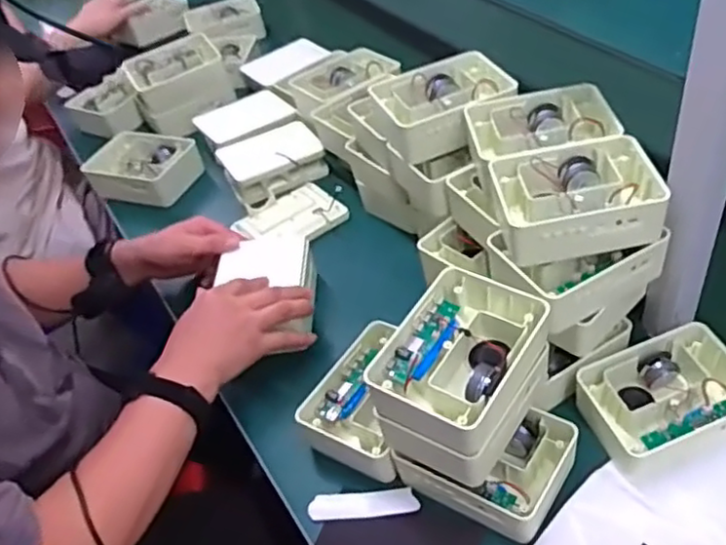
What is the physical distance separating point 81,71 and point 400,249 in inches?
17.63

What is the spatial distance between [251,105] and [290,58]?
15.2cm

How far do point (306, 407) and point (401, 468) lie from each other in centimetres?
11.3

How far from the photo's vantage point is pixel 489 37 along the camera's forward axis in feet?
5.422

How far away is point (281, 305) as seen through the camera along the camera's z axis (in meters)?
0.702

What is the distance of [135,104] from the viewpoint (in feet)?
3.902

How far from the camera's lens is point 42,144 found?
1442 millimetres

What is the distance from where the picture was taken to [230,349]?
66.5cm

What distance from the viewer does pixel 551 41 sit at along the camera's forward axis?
1544 millimetres

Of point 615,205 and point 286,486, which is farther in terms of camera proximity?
point 286,486

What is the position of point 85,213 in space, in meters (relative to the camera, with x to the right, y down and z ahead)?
(-0.530, -0.111, 1.397)

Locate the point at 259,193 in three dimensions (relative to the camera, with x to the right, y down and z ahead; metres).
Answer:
(-0.139, -0.108, 0.974)

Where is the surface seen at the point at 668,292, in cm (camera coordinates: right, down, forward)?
(29.9, 1.9, 61.9)

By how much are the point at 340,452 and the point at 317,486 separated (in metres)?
0.039

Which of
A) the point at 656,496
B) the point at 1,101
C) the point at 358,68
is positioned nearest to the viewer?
the point at 656,496

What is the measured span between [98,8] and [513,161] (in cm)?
104.4

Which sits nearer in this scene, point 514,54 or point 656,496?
point 656,496

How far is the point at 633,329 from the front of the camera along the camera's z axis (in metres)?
0.642

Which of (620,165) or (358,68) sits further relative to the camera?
(358,68)

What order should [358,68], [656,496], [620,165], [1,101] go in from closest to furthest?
[656,496] < [620,165] < [1,101] < [358,68]

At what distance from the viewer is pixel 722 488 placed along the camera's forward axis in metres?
0.541

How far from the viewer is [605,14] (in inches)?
56.47

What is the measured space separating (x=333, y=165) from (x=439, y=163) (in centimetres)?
29.1
